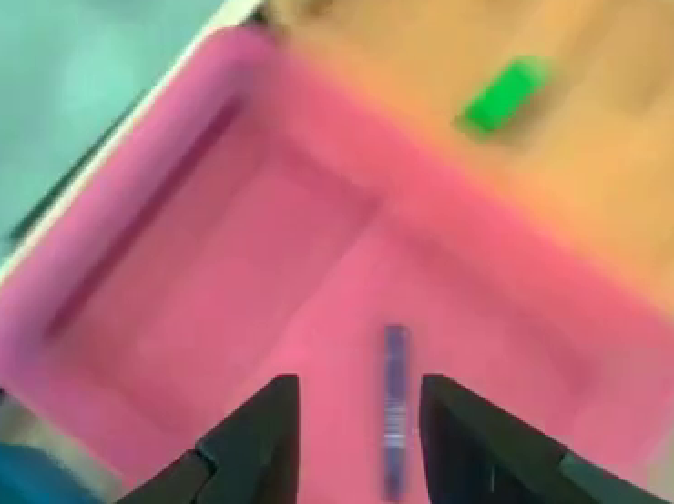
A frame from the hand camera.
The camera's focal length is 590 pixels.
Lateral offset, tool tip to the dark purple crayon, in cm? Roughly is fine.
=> right 3
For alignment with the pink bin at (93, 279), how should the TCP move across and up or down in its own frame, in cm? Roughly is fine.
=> left 13 and down 4
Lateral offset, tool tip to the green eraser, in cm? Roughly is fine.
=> right 9
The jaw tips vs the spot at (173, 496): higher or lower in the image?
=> higher
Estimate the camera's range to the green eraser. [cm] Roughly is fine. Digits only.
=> 31
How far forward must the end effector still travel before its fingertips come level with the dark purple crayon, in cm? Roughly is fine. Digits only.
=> 16
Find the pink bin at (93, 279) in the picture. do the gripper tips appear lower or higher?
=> lower
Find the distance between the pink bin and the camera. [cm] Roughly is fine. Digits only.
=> 31
